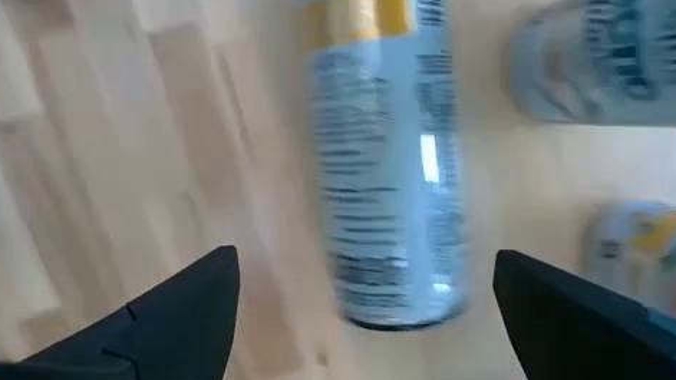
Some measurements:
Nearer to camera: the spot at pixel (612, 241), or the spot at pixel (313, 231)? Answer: The spot at pixel (612, 241)
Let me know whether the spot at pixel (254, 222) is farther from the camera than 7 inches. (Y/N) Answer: Y
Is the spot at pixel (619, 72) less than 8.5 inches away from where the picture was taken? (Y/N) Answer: Y
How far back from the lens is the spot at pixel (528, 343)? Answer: 3.7 inches
